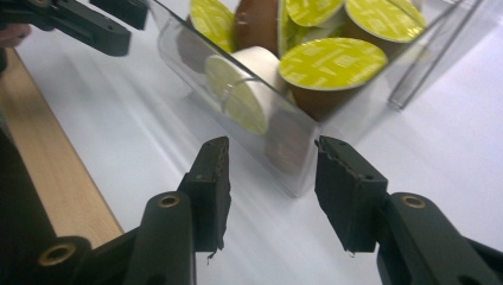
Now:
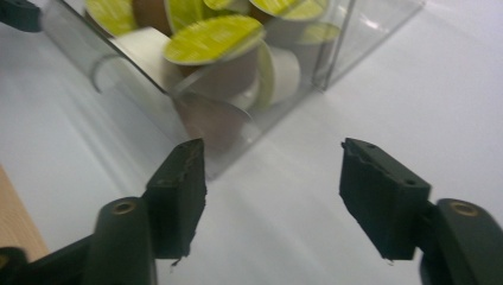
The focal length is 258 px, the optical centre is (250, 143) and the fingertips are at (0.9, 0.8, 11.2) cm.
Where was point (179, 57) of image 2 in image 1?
[305, 82]
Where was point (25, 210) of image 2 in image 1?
[109, 215]
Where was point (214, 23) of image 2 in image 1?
[322, 44]
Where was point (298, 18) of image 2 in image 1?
[401, 40]
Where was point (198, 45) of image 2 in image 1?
[321, 69]
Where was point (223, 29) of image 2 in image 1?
[339, 52]
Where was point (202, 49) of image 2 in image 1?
[327, 74]
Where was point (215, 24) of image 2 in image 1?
[326, 45]
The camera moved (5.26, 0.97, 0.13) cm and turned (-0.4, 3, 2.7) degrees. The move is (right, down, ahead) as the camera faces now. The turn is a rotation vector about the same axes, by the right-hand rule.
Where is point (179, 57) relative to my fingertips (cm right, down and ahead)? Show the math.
Same point in image 1: (305, 82)
Lens distortion: small
Without the rotation = (305, 82) rotated by (0.4, -3, -2.7) degrees = (288, 78)
Parallax in x = 288 - 179 = 109 px
Pixels from centre = 288 - 250 = 38 px
Depth = (focal length · move right - pixels from centre · move ahead) / parallax = (258 · 5.26 - 38 · 0.13) / 109 = (1357.08 - 4.94) / 109 = 1352.14 / 109 = 12.4 cm
Right of the camera = (x - centre x) · depth / focal length = (179 - 250) · 12.4 / 258 = -3.4 cm
Down from the camera = (y - centre y) · depth / focal length = (57 - 143) · 12.4 / 258 = -4.1 cm
Offset = (right, down, depth) - fingertips = (-3.4, -4.1, 12.4) - (0.9, 0.8, 11.2) = (-4.3, -4.9, 1.2) cm
Is that point where the fingertips would close? no
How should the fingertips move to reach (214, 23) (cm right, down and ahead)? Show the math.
Same point in image 1: (322, 44)
Lens distortion: small
Without the rotation = (322, 44) rotated by (0.4, -3, -2.7) degrees = (303, 40)
Parallax in x = 303 - 214 = 89 px
Pixels from centre = 303 - 250 = 53 px
Depth = (focal length · move right - pixels from centre · move ahead) / parallax = (258 · 5.26 - 53 · 0.13) / 89 = (1357.08 - 6.89) / 89 = 1350.19 / 89 = 15.2 cm
Right of the camera = (x - centre x) · depth / focal length = (214 - 250) · 15.2 / 258 = -2.1 cm
Down from the camera = (y - centre y) · depth / focal length = (23 - 143) · 15.2 / 258 = -7.1 cm
Offset = (right, down, depth) - fingertips = (-2.1, -7.1, 15.2) - (0.9, 0.8, 11.2) = (-3.0, -7.9, 4.0) cm
Is that point where the fingertips would close? no
